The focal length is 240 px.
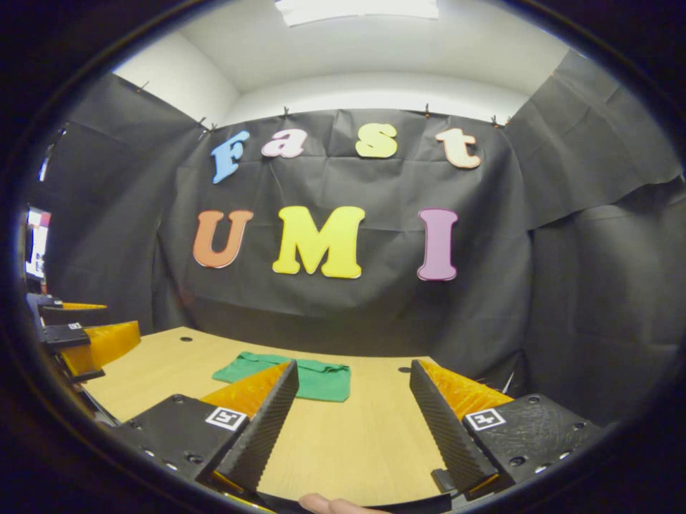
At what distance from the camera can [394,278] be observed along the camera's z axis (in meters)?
0.824

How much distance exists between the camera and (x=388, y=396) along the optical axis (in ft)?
1.684

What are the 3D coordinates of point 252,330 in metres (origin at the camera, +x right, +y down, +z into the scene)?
(-0.382, 0.343, 0.860)

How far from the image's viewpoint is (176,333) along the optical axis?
2.503 feet

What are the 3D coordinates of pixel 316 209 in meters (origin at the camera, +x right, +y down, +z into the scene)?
(-0.113, -0.224, 0.930)

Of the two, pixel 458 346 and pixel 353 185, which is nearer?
pixel 458 346

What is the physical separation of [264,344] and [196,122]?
1.606 meters

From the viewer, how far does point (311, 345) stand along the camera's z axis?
85.3 centimetres

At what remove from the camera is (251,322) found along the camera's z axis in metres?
0.858

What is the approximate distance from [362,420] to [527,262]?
880 millimetres

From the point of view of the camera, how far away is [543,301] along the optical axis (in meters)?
0.603

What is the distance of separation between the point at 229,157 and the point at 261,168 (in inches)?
10.85

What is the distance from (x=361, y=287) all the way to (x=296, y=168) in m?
0.685

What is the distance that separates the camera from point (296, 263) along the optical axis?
0.886m

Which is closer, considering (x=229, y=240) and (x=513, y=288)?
(x=513, y=288)

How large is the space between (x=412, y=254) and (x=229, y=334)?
86.5 centimetres

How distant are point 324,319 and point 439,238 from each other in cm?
56.3

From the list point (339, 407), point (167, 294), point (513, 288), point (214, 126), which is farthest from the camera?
point (214, 126)

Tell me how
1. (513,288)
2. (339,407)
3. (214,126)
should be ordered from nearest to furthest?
(339,407), (513,288), (214,126)

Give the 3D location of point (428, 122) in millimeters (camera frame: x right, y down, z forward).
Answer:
(463, -866, 1010)

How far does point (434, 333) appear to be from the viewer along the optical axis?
82.4 centimetres

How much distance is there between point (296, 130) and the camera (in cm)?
107.1

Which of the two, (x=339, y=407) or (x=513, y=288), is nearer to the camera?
(x=339, y=407)
